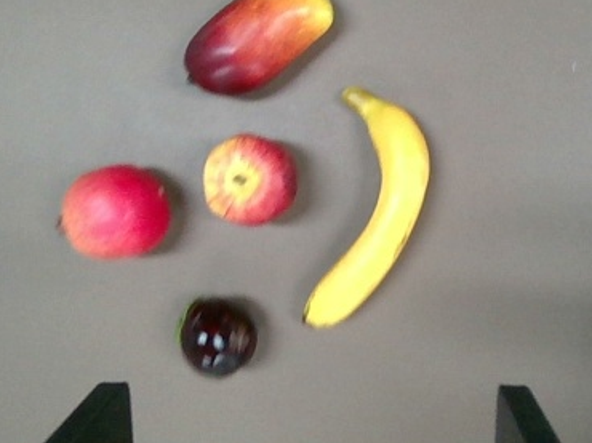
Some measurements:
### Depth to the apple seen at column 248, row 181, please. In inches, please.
Estimated at 17.8 inches.

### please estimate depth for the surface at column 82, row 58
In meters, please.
The depth is 0.534 meters.

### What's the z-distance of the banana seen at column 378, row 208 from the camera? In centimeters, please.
47.2 centimeters or so.

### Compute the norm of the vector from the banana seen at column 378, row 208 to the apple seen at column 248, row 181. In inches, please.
The distance is about 4.0 inches.

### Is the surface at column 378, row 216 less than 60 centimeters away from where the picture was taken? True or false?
true

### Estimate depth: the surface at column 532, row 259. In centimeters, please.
47.9 centimeters.

